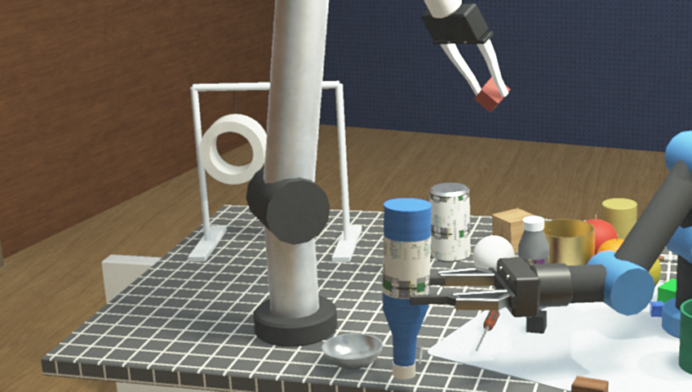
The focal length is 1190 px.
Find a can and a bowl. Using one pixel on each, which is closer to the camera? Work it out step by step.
Can: at (450, 222), depth ≈ 197.0 cm
Bowl: at (352, 349), depth ≈ 167.0 cm
Comparison: 167.0 < 197.0
Closer to the camera: bowl
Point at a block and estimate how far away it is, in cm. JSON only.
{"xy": [490, 95], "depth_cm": 175.3}
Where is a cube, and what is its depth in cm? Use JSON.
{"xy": [537, 322], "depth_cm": 169.9}
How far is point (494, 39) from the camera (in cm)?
531.4
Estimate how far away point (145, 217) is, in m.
4.612
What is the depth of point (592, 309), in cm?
177.4
